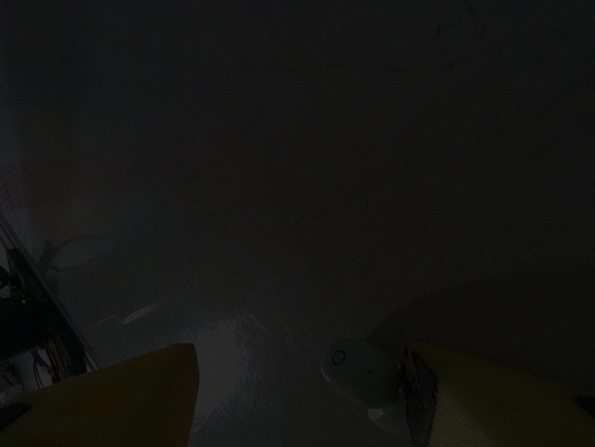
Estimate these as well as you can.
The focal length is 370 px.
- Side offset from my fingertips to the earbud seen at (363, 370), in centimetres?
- 1.7cm right.
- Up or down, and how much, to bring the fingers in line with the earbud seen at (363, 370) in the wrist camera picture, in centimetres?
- 0.3cm down.
